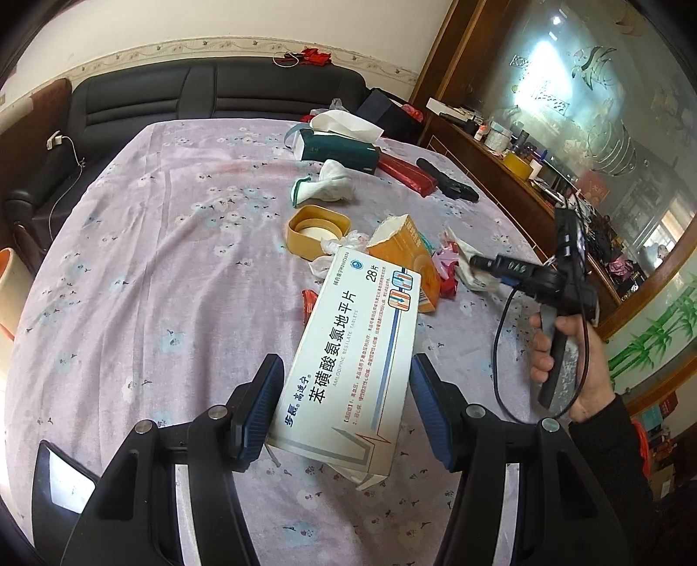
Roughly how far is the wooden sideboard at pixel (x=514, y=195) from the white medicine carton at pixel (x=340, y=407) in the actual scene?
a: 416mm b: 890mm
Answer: b
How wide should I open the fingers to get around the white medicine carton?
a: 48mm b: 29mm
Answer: a
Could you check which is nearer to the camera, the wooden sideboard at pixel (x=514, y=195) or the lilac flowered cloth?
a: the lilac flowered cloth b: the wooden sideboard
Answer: a
